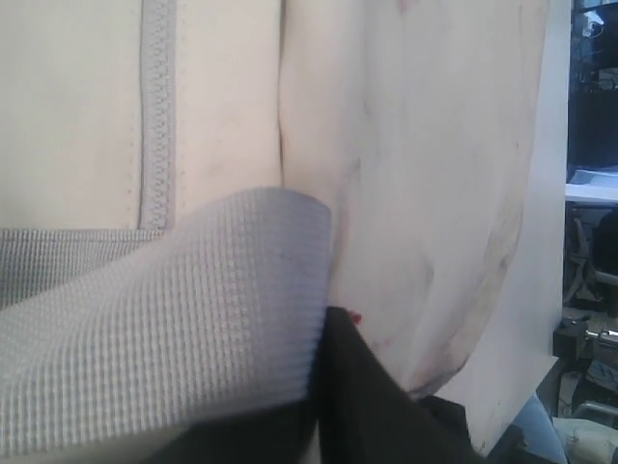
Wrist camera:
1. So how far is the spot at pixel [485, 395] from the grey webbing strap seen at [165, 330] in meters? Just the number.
0.57
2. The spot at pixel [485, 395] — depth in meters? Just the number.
0.57
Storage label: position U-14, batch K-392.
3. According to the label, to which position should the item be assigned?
The item should be assigned to position U-14.
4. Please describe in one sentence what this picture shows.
The picture is a close-up of pale cream fabric with grey woven strips across it, with a cluttered, dimly lit room visible along the right edge.
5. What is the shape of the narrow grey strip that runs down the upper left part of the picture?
It is long, narrow and straight.
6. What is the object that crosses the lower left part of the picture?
It is a wide band of grey, ribbed woven material.
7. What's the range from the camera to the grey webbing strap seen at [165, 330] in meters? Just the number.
0.08
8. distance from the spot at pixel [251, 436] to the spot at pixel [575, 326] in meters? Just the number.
0.86
